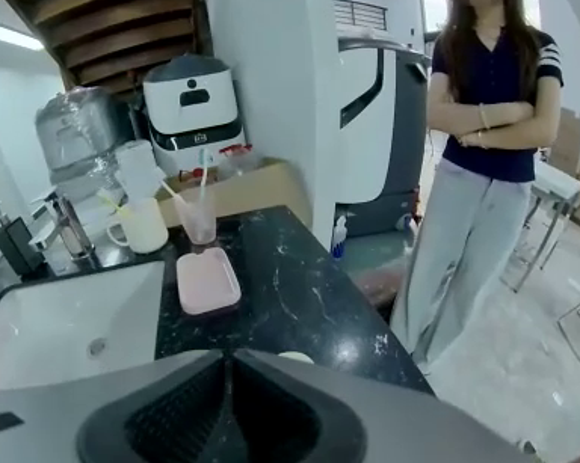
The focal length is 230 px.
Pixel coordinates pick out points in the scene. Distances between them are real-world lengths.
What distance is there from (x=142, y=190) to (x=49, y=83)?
395.9 cm

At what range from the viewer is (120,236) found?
1.486 feet

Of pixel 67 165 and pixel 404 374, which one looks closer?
pixel 404 374

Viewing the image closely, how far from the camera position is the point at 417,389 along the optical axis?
0.692 feet

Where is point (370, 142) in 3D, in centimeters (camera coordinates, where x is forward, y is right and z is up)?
(113.0, 41.5, 44.0)

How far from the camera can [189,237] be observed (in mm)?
425

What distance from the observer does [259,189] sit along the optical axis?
0.820 m

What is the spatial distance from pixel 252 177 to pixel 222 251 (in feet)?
1.648

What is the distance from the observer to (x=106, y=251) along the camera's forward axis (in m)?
0.401

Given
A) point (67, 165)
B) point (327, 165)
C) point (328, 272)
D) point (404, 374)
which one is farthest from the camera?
point (67, 165)

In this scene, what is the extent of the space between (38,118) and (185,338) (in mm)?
1597

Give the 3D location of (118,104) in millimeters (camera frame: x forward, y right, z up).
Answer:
(1129, -1080, 881)

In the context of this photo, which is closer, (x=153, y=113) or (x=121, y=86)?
(x=153, y=113)

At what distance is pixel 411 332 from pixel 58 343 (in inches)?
49.55

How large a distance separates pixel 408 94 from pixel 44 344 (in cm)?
170.7

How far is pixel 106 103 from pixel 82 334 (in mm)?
1371

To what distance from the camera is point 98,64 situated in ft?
4.492

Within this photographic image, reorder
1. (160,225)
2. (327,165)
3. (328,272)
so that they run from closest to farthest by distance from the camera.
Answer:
(328,272) < (160,225) < (327,165)

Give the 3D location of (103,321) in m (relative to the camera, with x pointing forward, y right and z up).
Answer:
(0.393, -0.425, -0.216)

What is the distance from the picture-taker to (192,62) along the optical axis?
1007 mm

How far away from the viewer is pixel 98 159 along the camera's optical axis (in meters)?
1.031

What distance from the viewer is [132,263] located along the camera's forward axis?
0.378m

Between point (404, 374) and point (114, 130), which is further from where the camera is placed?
point (114, 130)
